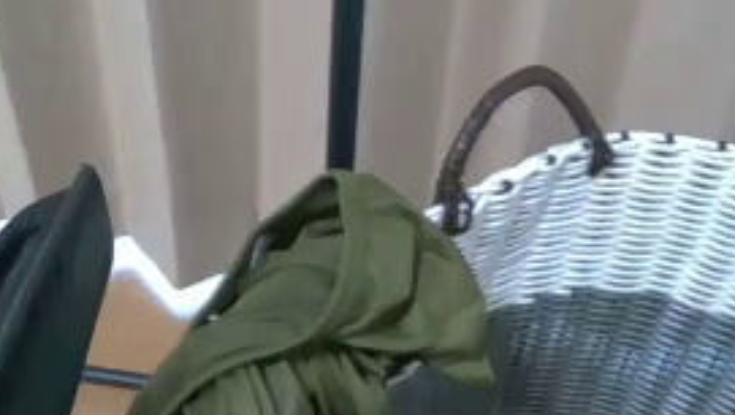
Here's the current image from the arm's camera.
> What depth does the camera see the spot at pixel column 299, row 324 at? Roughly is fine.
43 cm
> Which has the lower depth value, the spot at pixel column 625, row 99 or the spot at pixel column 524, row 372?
the spot at pixel column 524, row 372
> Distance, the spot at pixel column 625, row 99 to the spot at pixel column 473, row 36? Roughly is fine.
17 cm
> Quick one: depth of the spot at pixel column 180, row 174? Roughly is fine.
101 cm
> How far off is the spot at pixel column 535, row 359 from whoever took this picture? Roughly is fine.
74 cm
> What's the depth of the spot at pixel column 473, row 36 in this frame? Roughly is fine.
88 cm
